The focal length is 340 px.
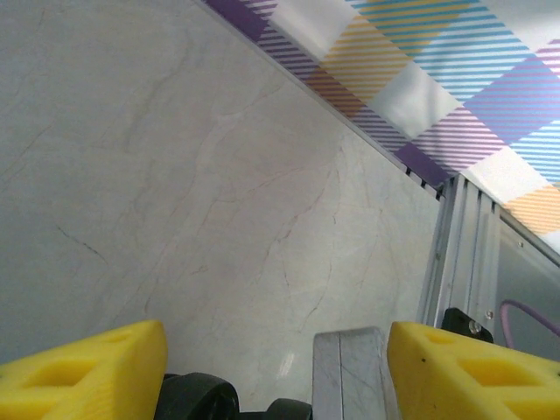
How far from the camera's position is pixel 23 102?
0.885 ft

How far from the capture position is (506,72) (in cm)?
39.0

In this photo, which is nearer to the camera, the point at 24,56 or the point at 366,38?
the point at 24,56

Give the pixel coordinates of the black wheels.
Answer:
(197, 397)

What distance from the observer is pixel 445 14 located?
0.37 m

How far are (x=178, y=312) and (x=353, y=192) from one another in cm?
23.4

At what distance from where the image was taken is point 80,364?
0.228ft

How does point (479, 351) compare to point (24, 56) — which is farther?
point (24, 56)

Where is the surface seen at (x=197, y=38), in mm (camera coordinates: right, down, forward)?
(-86, -191, 377)

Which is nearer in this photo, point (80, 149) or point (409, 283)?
point (80, 149)

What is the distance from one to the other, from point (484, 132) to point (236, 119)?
332 millimetres

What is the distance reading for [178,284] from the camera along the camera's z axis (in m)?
0.27

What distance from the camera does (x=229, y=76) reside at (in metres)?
0.38

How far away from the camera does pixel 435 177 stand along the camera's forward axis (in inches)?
21.14

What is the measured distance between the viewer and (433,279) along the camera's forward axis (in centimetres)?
40.9

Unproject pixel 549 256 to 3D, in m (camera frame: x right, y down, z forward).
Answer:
(0.437, 0.073, 0.542)

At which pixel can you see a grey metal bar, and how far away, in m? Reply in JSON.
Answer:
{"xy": [350, 376], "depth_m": 0.103}

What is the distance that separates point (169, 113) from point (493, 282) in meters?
0.45

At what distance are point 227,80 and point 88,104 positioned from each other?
14.5 cm
